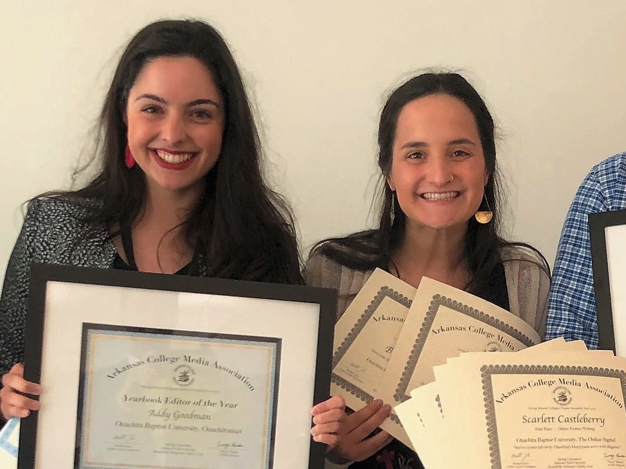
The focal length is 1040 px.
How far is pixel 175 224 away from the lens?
236 cm

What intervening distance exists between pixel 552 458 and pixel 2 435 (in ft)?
3.59

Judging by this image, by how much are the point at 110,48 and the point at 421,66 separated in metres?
0.92

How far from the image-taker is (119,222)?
7.63ft

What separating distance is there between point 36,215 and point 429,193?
851 mm

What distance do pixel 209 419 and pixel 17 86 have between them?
1563 mm

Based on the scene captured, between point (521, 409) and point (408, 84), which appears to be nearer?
point (521, 409)

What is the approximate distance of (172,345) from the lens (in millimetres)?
2044

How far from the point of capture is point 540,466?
1.85 m

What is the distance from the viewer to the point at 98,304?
2.04 metres

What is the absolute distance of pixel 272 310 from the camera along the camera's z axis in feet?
6.70

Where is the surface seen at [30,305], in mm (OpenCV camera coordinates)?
(-517, 131, 2017)

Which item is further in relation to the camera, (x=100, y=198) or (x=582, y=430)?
(x=100, y=198)

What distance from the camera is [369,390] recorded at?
2.16 m

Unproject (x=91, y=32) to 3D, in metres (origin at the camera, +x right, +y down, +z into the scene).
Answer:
(-0.64, -0.60, 3.17)

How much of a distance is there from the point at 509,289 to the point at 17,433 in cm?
105

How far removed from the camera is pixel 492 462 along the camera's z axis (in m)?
1.84

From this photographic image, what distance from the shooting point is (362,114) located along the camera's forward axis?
121 inches

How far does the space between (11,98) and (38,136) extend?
13cm

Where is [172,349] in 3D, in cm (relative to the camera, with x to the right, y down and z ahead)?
(-26, 22, 204)
